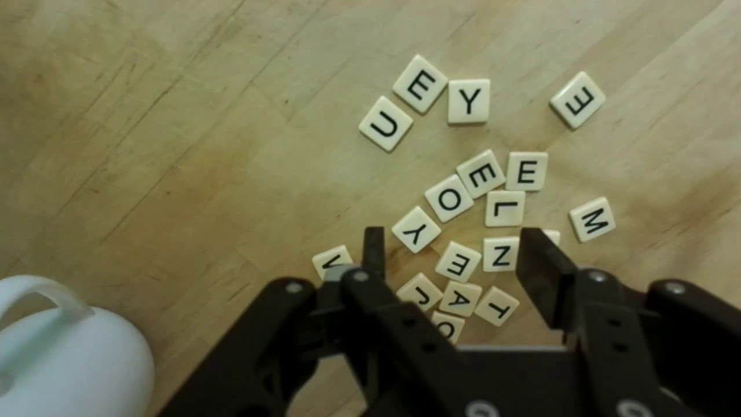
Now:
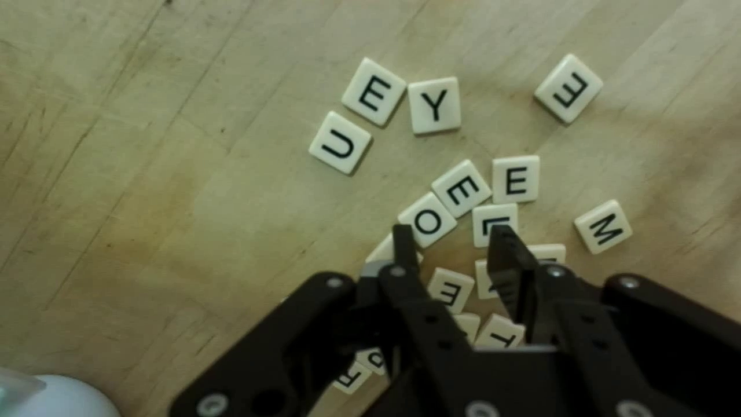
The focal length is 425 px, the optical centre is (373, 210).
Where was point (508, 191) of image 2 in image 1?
[519, 180]
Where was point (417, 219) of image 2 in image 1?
[441, 196]
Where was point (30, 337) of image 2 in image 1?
[80, 270]
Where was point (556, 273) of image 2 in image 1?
on the gripper
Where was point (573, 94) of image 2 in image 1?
[581, 104]
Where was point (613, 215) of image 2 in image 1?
[602, 210]
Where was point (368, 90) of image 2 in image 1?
[416, 82]
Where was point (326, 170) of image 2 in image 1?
[370, 146]
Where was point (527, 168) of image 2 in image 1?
[537, 162]
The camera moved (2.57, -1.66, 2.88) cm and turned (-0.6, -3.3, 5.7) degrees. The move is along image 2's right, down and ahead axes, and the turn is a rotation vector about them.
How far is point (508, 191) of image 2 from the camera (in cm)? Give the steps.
Same point in image 1: (519, 180)
Lens distortion: small
With the camera's turn undone = (519, 180) rotated by (0.6, 3.3, -5.7) degrees = (543, 159)
Shift in x = 543 − 508 = 35 px
Pixels from centre = 543 − 373 = 170 px
Depth = (focal length × move right − pixels from centre × move ahead) / shift = (425 × 2.57 − 170 × 2.88) / 35 = (1092.25 − 489.6) / 35 = 602.65 / 35 = 17.2 cm
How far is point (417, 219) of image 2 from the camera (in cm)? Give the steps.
Same point in image 1: (441, 196)
Lens distortion: small
With the camera's turn undone = (441, 196) rotated by (0.6, 3.3, -5.7) degrees = (464, 183)
Shift in x = 464 − 417 = 47 px
Pixels from centre = 464 − 373 = 91 px
Depth = (focal length × move right − pixels from centre × move ahead) / shift = (425 × 2.57 − 91 × 2.88) / 47 = (1092.25 − 262.08) / 47 = 830.17 / 47 = 17.7 cm
